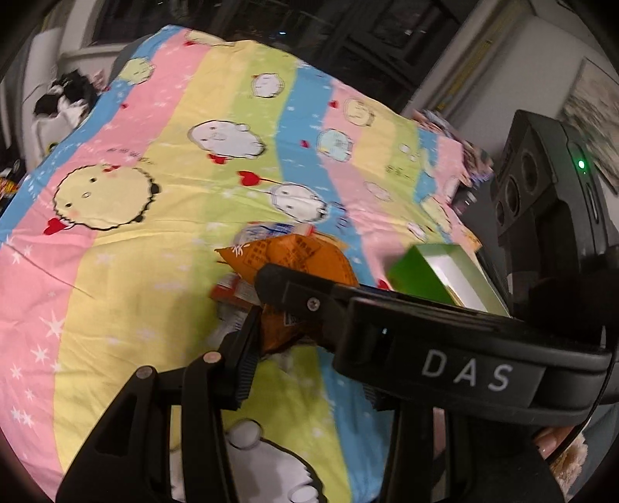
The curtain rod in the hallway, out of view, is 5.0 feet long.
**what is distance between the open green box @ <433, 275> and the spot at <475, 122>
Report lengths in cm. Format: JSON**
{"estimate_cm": 153.3}

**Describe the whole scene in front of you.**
A bed is covered with pastel striped fabric printed with round cartoon animals, stars and hearts. An orange package and some other small items lie near the middle, with an open green container to the right. Dark windows and a pale wall are in the background.

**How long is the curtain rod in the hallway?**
The curtain rod in the hallway is 5.0 feet long.

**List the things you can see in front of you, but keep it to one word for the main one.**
Bedspread

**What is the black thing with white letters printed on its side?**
Part of your gripper

